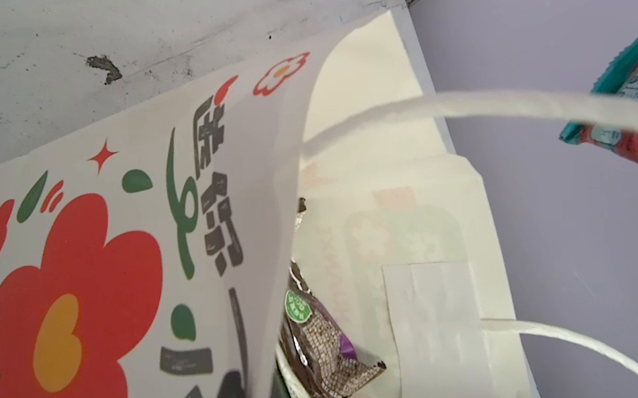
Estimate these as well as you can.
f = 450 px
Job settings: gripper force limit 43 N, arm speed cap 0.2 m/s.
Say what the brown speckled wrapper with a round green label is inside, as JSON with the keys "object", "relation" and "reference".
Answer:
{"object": "brown speckled wrapper", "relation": "in", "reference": "flower-printed bag"}
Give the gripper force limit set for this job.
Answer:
43 N
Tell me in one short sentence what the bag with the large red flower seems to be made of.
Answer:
It seems to be made of paper.
Can you tell me whether the point at x=431, y=13 or the spot located at x=322, y=351 is closer to the camera?
Answer:
the spot located at x=322, y=351
depth of the point at x=513, y=212
[m]
Answer:
approximately 0.792 m
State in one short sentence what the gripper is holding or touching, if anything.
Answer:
No gripper fingers can be clearly seen, so I can't tell that it is holding or touching anything.
